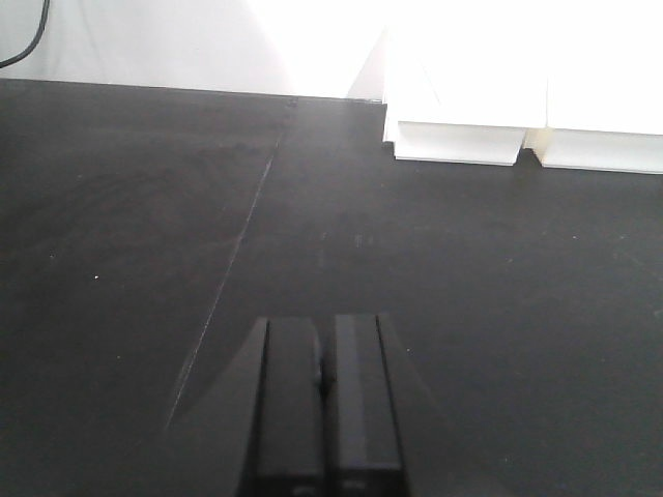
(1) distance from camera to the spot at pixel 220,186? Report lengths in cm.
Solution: 50.7 centimetres
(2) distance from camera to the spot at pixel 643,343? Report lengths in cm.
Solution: 33.8 centimetres
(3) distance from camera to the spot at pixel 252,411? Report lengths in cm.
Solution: 7.8 centimetres
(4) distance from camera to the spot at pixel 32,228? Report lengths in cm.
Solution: 43.5 centimetres
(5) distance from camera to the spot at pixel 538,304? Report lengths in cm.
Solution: 36.7 centimetres
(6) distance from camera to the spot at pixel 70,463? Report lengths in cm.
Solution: 25.6 centimetres
